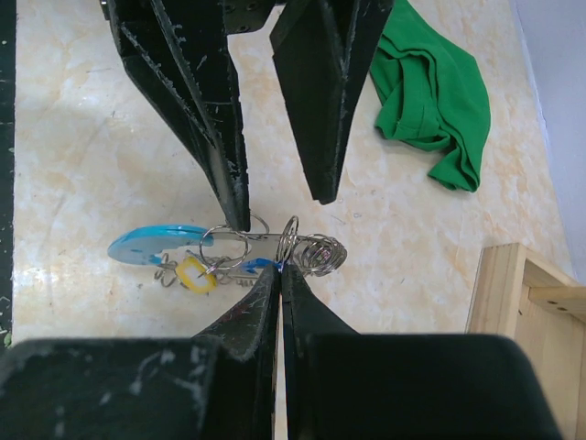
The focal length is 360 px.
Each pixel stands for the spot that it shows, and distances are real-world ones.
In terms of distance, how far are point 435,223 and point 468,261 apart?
6.9 cm

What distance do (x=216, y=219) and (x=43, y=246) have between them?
13.5 cm

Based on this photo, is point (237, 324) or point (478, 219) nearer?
point (237, 324)

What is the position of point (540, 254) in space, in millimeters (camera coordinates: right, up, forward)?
(364, -46, 521)

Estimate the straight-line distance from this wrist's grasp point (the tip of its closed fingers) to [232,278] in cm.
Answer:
17.8

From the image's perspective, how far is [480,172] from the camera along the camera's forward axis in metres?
0.50

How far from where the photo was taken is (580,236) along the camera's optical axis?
1.792 ft

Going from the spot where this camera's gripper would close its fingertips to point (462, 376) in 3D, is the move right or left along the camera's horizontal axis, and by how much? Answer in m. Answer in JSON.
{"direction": "right", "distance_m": 0.019}

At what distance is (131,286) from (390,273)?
0.26 meters

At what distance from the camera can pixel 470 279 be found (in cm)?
45.0

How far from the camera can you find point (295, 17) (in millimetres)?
131

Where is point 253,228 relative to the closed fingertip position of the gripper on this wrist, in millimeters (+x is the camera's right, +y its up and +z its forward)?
(-34, 15, 194)

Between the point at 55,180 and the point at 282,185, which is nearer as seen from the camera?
the point at 55,180

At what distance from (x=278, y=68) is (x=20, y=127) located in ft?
0.80

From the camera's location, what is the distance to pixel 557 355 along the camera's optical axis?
484 millimetres

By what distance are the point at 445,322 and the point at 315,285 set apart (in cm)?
17.7

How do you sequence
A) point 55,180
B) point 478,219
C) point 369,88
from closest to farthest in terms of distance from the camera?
point 55,180 → point 369,88 → point 478,219

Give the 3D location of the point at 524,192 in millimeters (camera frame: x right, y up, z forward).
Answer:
(347, 45, 533)

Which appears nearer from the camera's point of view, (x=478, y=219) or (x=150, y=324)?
(x=150, y=324)

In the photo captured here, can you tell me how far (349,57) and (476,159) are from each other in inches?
15.75

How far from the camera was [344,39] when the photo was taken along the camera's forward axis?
0.367 ft

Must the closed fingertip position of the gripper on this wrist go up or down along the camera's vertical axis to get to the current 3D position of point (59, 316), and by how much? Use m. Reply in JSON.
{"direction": "down", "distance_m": 0.050}

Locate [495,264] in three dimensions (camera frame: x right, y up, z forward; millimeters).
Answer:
(250, -51, 439)

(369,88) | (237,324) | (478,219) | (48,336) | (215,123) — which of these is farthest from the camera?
(478,219)

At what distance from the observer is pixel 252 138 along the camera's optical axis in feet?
1.19

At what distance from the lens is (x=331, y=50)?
11.6 cm

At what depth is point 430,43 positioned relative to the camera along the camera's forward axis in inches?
16.41
